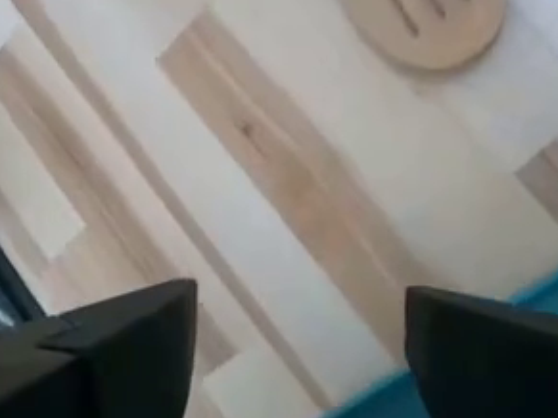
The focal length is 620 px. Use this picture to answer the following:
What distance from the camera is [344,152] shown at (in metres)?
0.282

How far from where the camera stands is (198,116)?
0.999 ft

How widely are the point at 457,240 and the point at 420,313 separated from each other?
6.88 inches

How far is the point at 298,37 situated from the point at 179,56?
0.061 m

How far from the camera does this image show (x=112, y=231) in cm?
32.4

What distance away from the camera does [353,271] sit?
285mm

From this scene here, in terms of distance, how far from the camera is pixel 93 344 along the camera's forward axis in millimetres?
62

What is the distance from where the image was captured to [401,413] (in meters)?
0.280

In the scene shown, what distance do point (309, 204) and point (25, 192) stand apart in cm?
16.4

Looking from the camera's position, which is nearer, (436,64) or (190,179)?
(436,64)

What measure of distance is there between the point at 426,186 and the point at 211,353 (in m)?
0.132

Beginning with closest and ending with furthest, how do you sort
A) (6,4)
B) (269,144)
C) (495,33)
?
(495,33)
(269,144)
(6,4)

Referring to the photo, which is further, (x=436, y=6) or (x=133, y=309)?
(x=436, y=6)

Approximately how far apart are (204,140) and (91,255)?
90 mm

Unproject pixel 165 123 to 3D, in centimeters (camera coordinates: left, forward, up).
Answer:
(5.7, 31.0, 4.3)

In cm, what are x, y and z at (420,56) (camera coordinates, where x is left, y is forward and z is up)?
(-6.0, 26.8, 6.5)

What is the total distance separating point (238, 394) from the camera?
1.007 ft

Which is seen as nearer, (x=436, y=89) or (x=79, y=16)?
(x=436, y=89)

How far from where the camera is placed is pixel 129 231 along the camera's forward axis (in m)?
0.321

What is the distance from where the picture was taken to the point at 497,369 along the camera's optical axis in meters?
0.082

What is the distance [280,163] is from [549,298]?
0.127 metres

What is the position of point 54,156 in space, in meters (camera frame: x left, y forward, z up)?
(0.122, 0.333, 0.029)

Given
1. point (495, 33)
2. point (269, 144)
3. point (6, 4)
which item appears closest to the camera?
point (495, 33)
